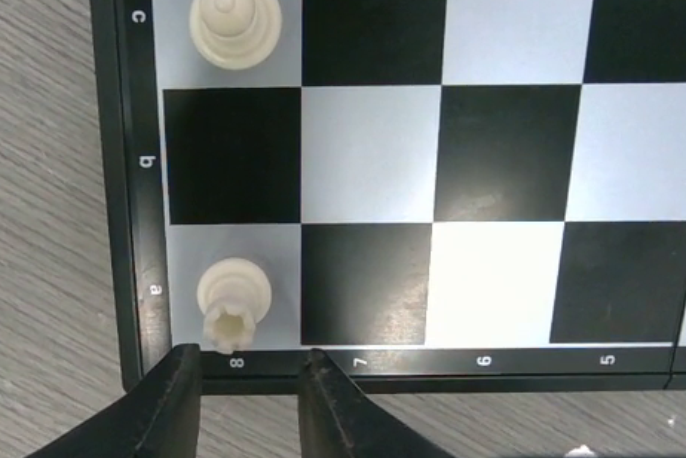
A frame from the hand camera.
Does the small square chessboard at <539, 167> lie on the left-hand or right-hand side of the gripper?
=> right
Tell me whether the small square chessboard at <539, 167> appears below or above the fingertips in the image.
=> above
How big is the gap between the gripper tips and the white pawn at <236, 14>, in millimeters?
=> 76 millimeters
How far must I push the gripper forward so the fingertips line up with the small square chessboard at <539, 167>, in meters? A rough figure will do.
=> 0.03 meters
